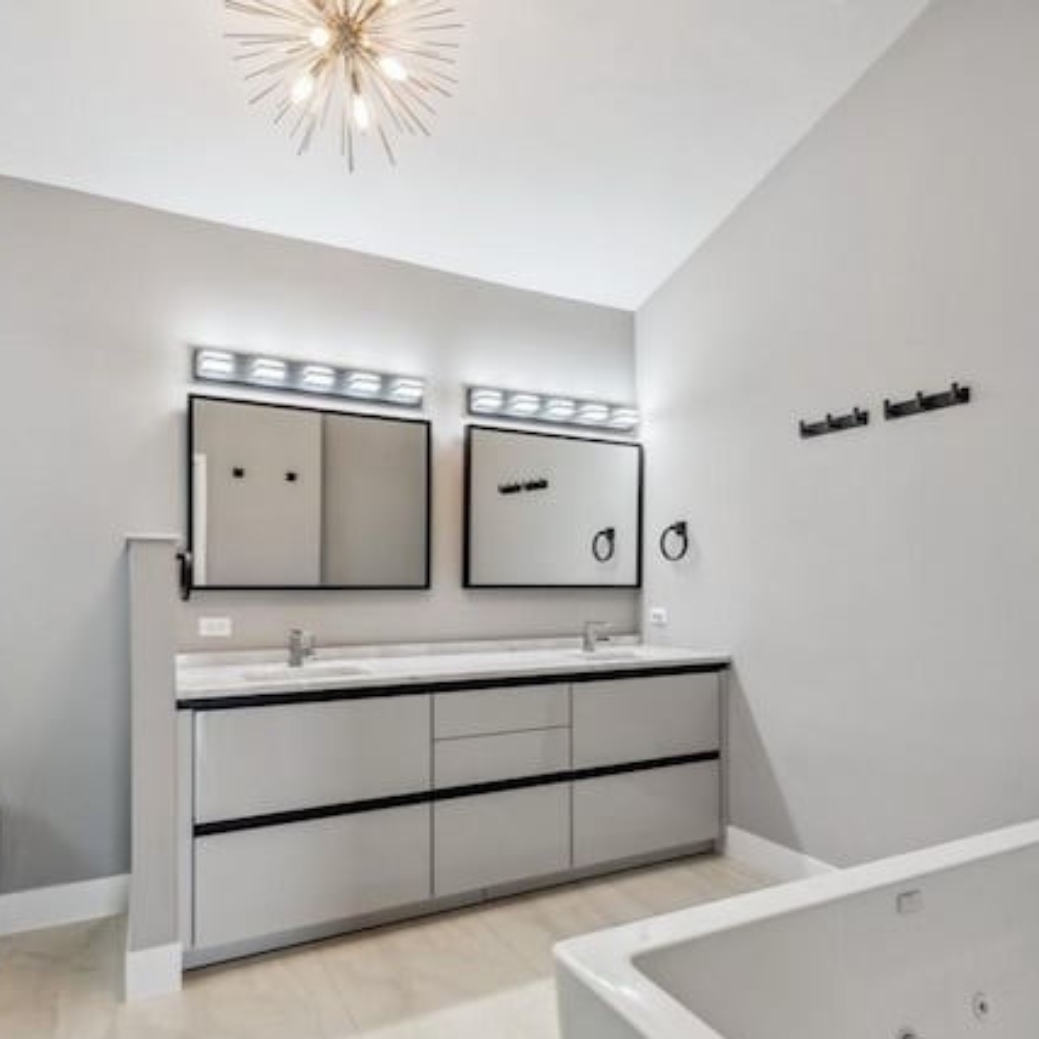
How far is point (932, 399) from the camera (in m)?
2.22
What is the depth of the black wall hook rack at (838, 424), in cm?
252.1
